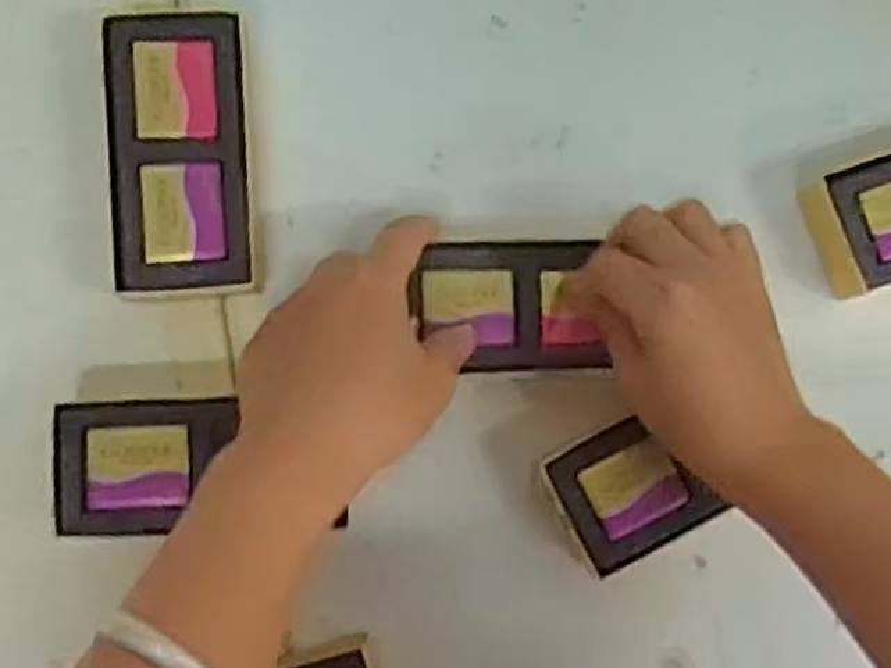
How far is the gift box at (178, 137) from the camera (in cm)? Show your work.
Opposite edges: (170, 10), (185, 294)
True size ≈ 11.7 cm
Apparent size = √((185 - 170)² + (294 - 10)²) = 284 px
Focal length ≈ 1050 px
Depth = focal length · true size / apparent size = 1050 · 11.7 / 284 = 43.3 cm
